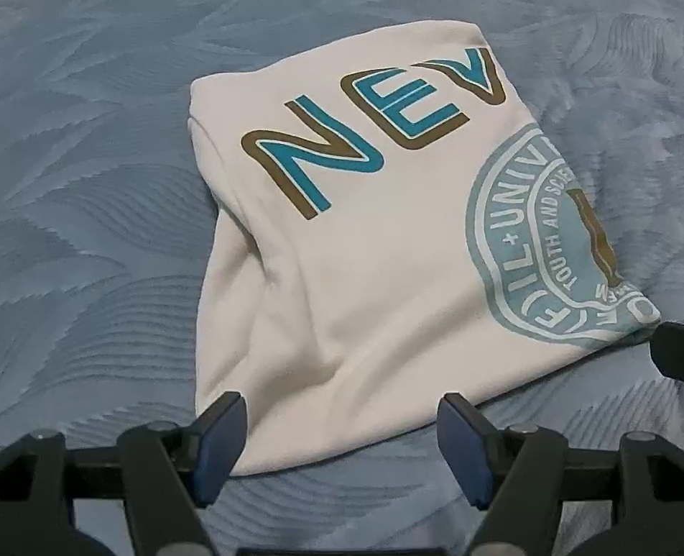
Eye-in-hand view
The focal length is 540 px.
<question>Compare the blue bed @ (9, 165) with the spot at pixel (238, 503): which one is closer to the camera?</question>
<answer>The spot at pixel (238, 503) is closest.</answer>
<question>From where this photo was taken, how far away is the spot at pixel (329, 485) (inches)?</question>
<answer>9.0 in, roughly.</answer>
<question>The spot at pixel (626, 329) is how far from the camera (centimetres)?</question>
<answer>About 23.9 cm.</answer>
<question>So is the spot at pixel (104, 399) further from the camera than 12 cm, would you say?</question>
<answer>Yes</answer>
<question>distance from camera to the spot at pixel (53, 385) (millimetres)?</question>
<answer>It's roughly 264 mm from the lens.</answer>
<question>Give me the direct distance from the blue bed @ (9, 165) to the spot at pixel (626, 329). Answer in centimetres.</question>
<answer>About 45.8 cm, straight-line.</answer>
